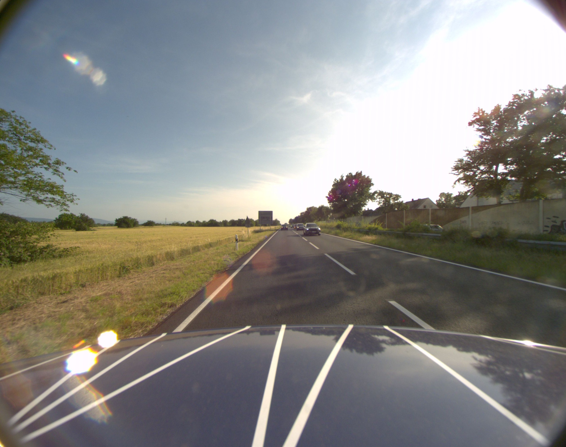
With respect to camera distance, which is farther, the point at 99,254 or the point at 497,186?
the point at 497,186

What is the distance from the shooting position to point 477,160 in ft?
75.2

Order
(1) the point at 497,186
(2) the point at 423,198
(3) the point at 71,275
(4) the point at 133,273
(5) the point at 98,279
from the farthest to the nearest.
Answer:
(2) the point at 423,198
(1) the point at 497,186
(4) the point at 133,273
(5) the point at 98,279
(3) the point at 71,275

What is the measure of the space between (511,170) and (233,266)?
29359 millimetres

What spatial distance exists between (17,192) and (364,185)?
7338 cm

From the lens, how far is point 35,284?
5363mm

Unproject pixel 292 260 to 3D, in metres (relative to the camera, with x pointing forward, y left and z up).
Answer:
(8.99, -0.40, -1.57)

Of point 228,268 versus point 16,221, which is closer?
point 228,268

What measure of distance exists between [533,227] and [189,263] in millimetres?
26465

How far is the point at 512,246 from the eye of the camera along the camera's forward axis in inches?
295

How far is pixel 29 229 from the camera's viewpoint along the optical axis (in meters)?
9.85

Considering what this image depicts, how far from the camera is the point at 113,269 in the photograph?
775cm

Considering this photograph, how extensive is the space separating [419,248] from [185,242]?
65.6 ft

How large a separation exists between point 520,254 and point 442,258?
2.27m

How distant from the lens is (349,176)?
69.1 metres

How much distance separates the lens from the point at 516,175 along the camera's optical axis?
72.2 ft

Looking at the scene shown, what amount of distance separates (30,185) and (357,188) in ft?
241

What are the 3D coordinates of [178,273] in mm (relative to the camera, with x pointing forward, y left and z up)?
(7119, 3779, -1716)

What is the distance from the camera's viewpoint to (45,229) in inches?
416

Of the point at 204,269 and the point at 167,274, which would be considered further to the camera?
the point at 204,269

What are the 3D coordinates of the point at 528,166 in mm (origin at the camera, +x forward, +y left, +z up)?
(20837, -25618, 6216)

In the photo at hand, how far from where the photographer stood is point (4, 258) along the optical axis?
28.2ft

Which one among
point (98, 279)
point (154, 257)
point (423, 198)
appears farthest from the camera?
point (423, 198)
